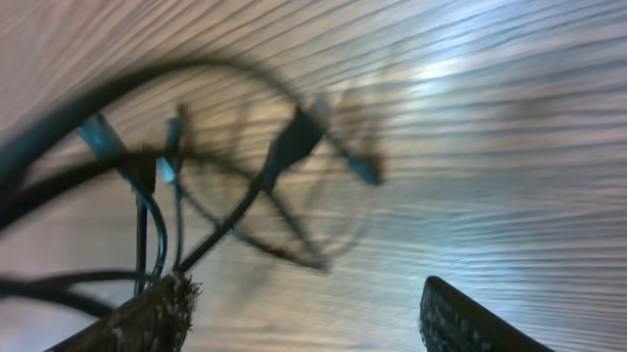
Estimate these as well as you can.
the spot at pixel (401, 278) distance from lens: 18 cm
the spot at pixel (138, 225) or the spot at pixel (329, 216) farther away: the spot at pixel (138, 225)
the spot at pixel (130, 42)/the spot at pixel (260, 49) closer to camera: the spot at pixel (260, 49)
